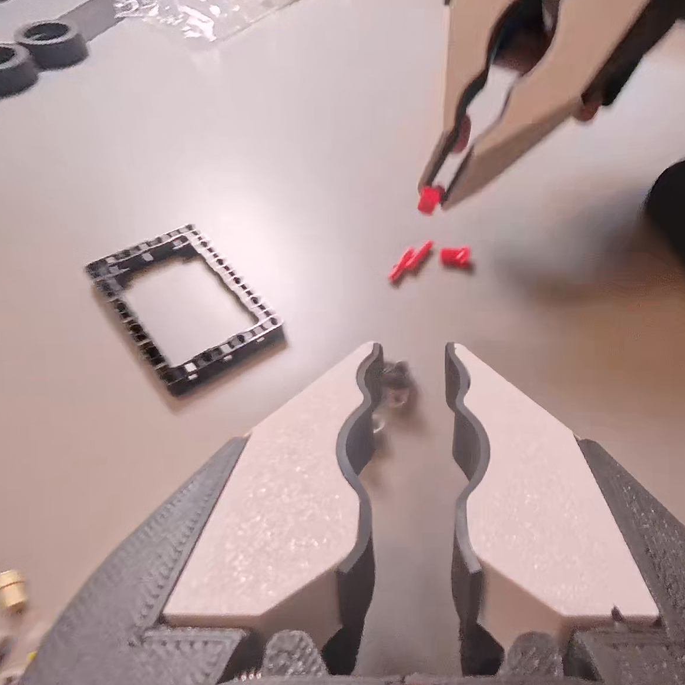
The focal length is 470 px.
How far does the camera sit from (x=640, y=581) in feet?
0.193

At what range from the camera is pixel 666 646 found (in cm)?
5.1

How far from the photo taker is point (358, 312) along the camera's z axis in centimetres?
23.2

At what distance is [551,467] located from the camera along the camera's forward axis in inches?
3.21

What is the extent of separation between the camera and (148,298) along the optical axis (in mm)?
245

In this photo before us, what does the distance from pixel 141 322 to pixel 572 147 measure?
0.282 metres

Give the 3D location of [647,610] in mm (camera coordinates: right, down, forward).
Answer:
(41, 37, 55)

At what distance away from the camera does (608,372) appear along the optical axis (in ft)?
0.651

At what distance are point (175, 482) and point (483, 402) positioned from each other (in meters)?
0.129

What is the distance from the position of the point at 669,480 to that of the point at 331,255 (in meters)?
0.189

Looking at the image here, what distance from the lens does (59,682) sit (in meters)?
0.058

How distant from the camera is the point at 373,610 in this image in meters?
0.147

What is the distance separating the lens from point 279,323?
0.717ft

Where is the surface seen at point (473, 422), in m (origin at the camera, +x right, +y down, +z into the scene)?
(0.028, 0.017, 0.096)

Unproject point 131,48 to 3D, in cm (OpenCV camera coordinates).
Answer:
(-15.3, -21.8, 41.7)

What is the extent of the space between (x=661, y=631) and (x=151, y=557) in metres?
0.073
